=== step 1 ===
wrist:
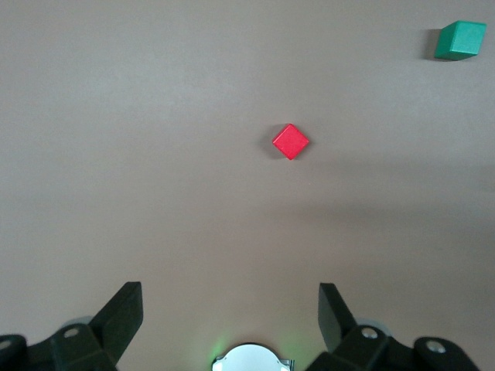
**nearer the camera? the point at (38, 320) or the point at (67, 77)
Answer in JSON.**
{"result": "point at (67, 77)"}

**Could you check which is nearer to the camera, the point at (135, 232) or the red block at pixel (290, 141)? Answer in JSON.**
{"result": "red block at pixel (290, 141)"}

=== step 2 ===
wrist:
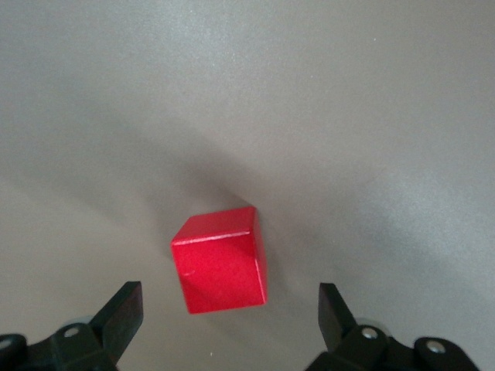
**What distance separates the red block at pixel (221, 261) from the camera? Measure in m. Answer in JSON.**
{"result_m": 0.171}

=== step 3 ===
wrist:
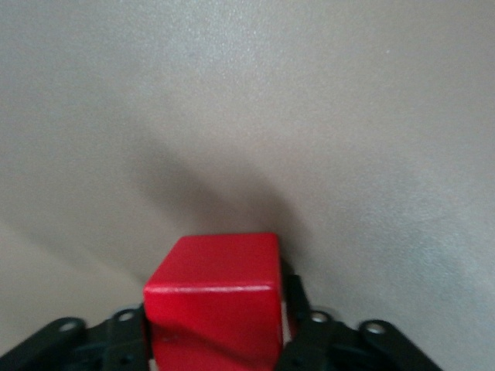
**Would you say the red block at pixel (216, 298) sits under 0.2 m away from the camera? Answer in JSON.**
{"result": true}

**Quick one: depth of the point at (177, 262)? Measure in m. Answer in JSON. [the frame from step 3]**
{"result_m": 0.124}

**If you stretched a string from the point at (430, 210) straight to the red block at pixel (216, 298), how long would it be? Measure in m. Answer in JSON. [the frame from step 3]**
{"result_m": 0.107}

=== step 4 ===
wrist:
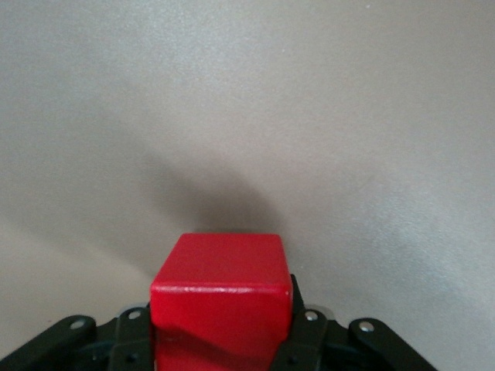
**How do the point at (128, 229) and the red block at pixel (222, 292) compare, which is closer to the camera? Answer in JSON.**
{"result": "red block at pixel (222, 292)"}

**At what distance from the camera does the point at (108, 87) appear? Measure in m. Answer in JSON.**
{"result_m": 0.154}

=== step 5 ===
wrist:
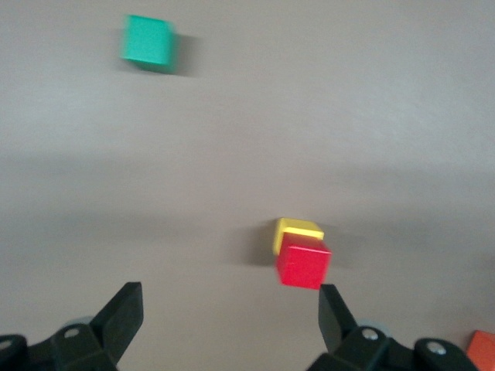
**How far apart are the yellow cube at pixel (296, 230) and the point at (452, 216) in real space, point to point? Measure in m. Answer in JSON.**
{"result_m": 0.246}

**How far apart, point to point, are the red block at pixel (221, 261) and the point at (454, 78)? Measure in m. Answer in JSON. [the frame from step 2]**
{"result_m": 0.186}

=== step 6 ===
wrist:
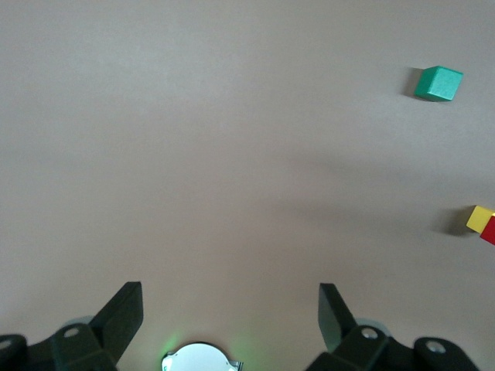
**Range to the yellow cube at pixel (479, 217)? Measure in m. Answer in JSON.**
{"result_m": 0.620}

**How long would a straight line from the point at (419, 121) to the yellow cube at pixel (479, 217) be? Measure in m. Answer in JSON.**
{"result_m": 0.242}

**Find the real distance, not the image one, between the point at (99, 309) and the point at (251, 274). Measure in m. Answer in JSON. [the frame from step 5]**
{"result_m": 0.233}

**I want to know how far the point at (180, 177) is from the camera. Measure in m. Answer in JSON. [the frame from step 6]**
{"result_m": 0.628}

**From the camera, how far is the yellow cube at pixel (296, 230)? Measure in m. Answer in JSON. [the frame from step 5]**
{"result_m": 0.388}

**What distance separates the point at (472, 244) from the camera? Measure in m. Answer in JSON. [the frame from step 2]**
{"result_m": 0.212}

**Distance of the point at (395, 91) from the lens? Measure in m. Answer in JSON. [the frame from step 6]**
{"result_m": 0.577}

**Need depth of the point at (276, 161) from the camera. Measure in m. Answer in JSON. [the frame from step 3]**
{"result_m": 0.141}

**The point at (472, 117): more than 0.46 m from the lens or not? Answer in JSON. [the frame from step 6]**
{"result": true}

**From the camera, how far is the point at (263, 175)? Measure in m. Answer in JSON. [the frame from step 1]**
{"result_m": 0.622}

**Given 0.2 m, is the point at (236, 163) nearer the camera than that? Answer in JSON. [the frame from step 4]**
{"result": true}

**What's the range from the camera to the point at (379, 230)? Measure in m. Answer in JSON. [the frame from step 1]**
{"result_m": 0.636}

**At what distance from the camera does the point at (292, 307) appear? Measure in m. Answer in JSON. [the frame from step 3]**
{"result_m": 0.130}

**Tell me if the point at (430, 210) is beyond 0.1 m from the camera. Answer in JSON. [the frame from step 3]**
{"result": true}

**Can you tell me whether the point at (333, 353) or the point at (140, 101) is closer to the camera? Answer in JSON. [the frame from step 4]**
{"result": "point at (333, 353)"}

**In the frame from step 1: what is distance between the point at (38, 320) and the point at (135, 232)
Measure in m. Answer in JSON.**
{"result_m": 0.357}

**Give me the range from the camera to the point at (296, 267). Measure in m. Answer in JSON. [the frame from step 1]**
{"result_m": 0.666}

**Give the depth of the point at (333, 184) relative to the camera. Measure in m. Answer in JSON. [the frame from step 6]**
{"result_m": 0.626}

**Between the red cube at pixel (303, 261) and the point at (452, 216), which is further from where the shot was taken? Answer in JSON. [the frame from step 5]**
{"result": "point at (452, 216)"}

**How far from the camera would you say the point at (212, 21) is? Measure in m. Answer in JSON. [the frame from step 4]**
{"result_m": 0.146}

